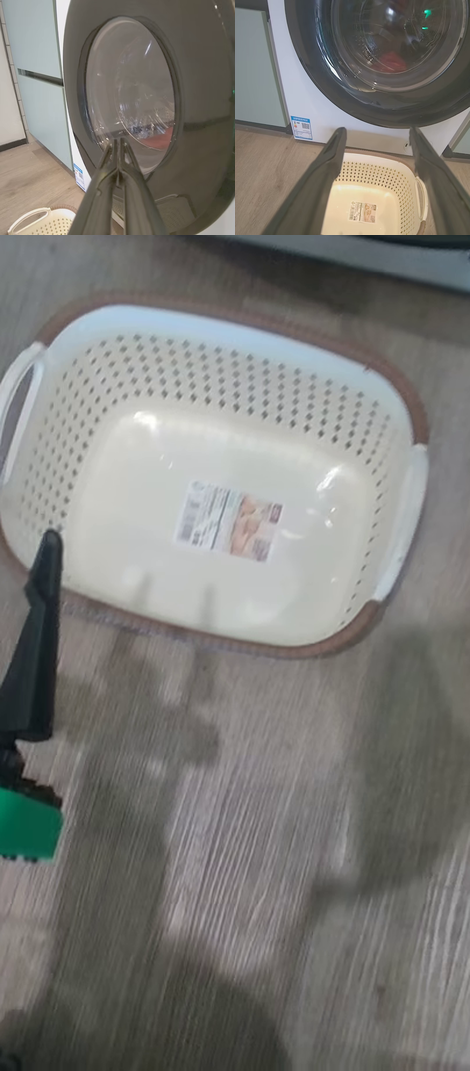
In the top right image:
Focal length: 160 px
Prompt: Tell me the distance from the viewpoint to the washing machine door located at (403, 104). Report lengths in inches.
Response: That's 17.4 in.

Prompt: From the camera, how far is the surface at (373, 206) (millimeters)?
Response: Somewhere near 508 mm.

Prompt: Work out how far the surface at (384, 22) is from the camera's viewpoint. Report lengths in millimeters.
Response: Estimated at 379 mm.

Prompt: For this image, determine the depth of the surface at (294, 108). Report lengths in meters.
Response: Looks like 0.591 m.

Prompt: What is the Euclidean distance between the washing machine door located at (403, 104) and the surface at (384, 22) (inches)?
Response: Roughly 8.6 in in a straight line.

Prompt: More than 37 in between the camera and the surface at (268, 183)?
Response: No

